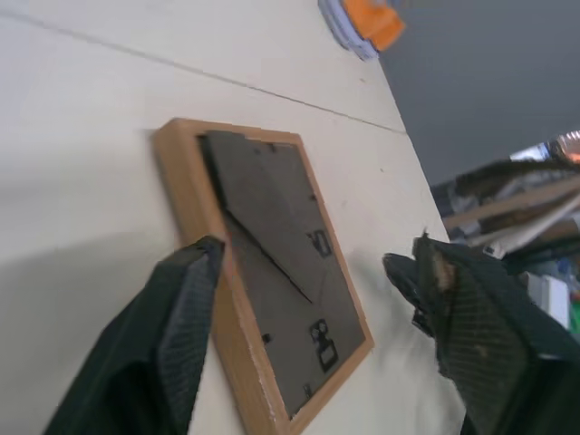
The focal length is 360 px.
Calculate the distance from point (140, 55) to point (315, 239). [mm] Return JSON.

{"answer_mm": 157}

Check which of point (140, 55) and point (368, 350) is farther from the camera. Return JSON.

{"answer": "point (368, 350)"}

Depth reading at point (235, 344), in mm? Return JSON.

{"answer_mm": 172}

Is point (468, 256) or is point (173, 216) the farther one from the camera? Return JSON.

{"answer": "point (173, 216)"}

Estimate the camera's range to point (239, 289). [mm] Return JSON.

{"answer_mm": 173}

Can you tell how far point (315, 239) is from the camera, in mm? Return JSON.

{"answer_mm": 248}

